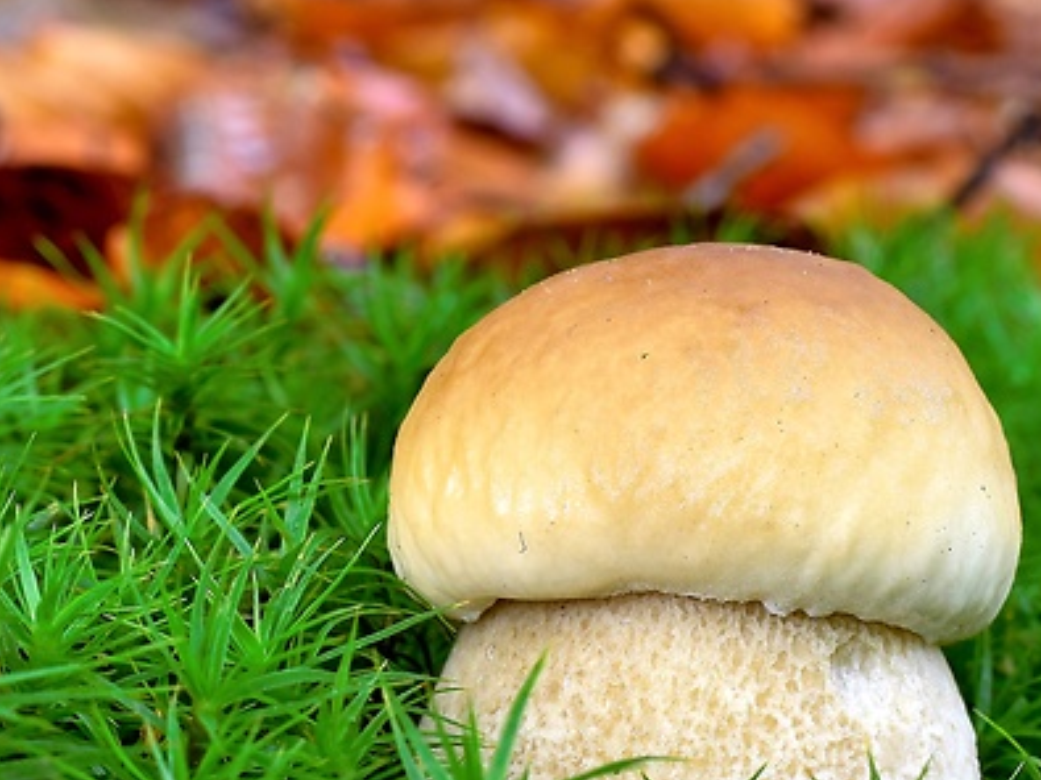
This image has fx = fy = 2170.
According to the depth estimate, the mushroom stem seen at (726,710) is 226 mm from the camera.
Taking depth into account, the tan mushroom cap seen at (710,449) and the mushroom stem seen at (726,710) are 29 mm apart.
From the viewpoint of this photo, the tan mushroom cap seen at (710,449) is 215 mm away.
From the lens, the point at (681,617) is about 229 mm away.
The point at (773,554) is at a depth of 216 mm.
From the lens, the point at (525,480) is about 220 mm away.
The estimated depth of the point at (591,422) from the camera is 219 mm.
